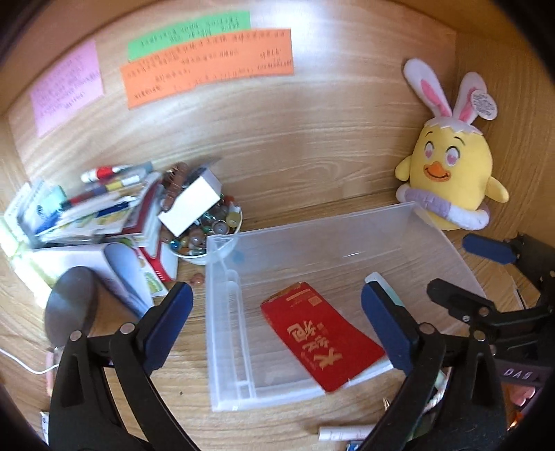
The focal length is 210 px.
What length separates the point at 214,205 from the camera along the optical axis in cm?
26.8

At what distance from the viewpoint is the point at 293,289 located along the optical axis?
21.1 centimetres

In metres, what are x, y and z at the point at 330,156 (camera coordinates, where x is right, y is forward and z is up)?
(0.081, 0.306, 0.103)

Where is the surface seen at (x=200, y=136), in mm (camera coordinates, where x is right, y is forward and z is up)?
(-98, 243, 112)

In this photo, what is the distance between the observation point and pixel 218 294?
7.19 inches

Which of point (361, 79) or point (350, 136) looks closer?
point (361, 79)

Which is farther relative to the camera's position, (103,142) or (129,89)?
(103,142)

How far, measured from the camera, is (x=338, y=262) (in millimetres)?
265

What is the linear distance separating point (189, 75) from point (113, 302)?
0.844 feet

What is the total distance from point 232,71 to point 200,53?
0.047 m

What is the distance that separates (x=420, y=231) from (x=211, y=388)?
27.7 centimetres

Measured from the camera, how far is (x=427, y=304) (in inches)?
8.01

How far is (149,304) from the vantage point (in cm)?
21.4

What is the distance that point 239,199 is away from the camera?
31.7cm

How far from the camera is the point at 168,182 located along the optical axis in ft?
0.786

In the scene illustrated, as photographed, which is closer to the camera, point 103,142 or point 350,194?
point 103,142

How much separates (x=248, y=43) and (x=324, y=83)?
0.110 meters
